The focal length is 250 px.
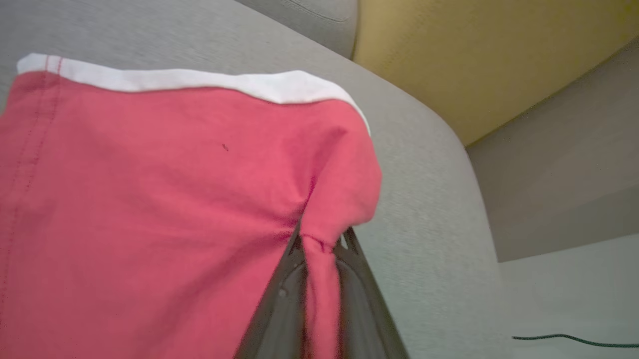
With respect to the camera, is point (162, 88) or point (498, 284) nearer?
point (162, 88)

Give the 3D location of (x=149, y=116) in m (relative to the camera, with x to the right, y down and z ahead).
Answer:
(-0.105, -0.052, 0.150)

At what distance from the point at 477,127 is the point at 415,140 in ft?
0.913

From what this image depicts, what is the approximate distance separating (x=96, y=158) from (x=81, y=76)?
0.194 feet

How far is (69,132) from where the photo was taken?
0.435 ft

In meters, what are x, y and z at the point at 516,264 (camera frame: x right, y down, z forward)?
(0.487, 0.160, 0.599)

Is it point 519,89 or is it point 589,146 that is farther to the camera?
point 519,89

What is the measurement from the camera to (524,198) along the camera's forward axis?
42.1cm

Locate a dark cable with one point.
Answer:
[574, 340]

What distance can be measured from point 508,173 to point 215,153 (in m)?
0.512

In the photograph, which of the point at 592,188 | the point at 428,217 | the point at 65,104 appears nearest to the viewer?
the point at 65,104

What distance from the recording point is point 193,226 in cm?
13.1

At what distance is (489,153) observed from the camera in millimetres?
490

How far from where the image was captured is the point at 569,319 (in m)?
0.497

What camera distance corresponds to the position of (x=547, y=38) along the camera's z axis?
0.328 m

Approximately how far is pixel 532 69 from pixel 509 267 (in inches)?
18.60

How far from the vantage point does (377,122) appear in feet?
0.896

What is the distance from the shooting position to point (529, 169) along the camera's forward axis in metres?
0.423
